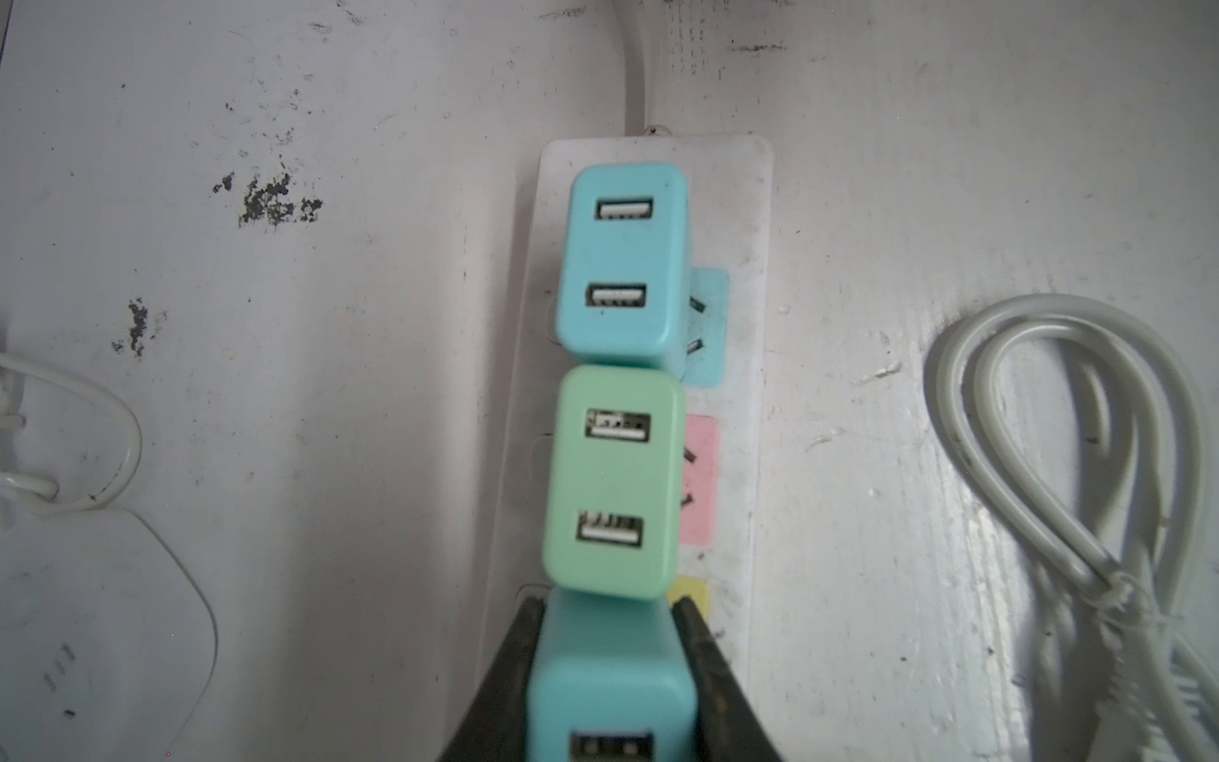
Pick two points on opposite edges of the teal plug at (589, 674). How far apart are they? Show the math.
Actual span ≈ 2.5 cm
Edge pixels: (530, 673), (691, 676)
Span in pixels = √((691 − 530)² + (676 − 673)²) = 161 px
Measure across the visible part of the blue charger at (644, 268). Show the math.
Actual span ≈ 4.0 cm
Edge pixels: (637, 366), (653, 163)
Span in pixels = √((653 − 637)² + (366 − 163)²) = 204 px
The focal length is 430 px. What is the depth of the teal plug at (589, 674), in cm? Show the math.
Depth = focal length × actual span / span in pixels = 430 × 2.5 / 161 = 6.7 cm
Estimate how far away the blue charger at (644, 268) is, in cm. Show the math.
Depth = focal length × actual span / span in pixels = 430 × 4.0 / 204 = 8.4 cm
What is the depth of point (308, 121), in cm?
21.1
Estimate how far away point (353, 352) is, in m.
0.19
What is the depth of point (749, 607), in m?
0.12
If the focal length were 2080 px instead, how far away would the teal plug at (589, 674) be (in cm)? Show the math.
Depth = focal length × actual span / span in pixels = 2080 × 2.5 / 161 = 32.3 cm
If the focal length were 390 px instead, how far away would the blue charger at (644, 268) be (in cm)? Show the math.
Depth = focal length × actual span / span in pixels = 390 × 4.0 / 204 = 7.6 cm
